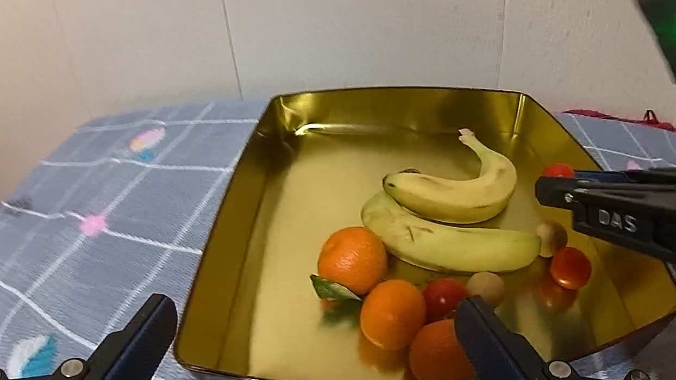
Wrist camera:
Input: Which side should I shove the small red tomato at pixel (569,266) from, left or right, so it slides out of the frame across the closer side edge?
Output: left
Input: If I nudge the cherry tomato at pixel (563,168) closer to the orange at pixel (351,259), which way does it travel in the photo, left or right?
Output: left
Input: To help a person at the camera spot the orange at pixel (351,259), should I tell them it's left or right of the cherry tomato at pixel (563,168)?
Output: left
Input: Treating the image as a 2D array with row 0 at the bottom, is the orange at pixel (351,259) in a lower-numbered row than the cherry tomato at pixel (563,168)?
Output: yes
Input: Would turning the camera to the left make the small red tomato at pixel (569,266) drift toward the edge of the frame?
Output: yes
